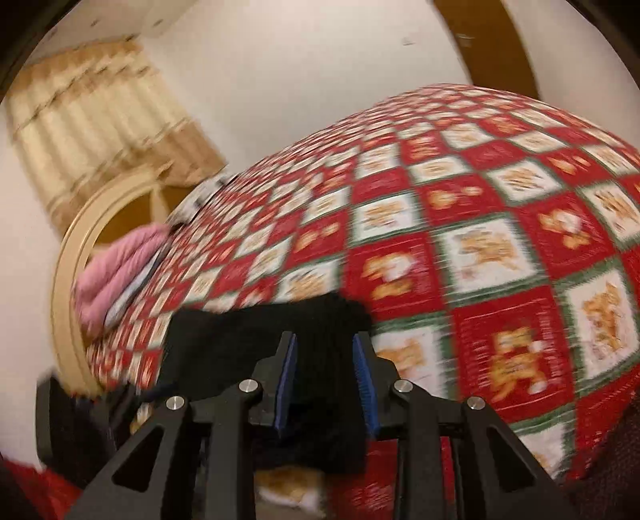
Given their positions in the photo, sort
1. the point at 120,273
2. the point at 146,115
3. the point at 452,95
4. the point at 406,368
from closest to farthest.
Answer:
the point at 406,368, the point at 452,95, the point at 120,273, the point at 146,115

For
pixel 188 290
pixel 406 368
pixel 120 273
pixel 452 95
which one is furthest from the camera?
pixel 120 273

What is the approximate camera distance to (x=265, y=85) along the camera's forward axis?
179.0 cm

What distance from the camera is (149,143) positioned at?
1.28m

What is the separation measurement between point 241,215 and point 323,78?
1.96 metres

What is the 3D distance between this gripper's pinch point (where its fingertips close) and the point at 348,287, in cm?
12.1

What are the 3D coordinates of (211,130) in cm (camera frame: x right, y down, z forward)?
(-110.3, -143.9, 194.9)

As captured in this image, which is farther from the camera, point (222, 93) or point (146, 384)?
point (222, 93)

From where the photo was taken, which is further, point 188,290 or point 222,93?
point 222,93

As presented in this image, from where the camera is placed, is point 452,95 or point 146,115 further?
point 146,115

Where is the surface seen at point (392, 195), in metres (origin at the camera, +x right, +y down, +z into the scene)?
(0.098, -0.111, 0.321)

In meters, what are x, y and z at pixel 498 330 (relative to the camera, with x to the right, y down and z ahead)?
(0.130, 0.041, 0.145)

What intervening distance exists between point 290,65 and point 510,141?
89.79 inches

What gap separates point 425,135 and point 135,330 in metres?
0.87

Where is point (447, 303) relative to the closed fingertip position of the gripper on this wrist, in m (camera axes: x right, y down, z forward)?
(0.101, -0.014, 0.052)

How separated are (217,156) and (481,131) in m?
2.11

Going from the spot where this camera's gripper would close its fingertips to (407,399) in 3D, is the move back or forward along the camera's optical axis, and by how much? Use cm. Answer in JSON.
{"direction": "back", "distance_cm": 6.2}

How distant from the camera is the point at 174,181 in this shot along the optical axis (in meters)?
1.43

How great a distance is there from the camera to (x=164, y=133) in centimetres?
138.8

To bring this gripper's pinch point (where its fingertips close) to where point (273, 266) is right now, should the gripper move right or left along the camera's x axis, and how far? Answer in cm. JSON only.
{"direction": "left", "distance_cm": 7.3}

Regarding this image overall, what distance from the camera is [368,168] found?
1.457ft

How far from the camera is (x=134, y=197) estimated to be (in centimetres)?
114.2

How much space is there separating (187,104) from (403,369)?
109.58 inches

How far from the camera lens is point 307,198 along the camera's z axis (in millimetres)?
501

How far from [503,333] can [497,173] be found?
22.5 centimetres

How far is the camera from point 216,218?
2.704 ft

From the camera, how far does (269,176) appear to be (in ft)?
2.96
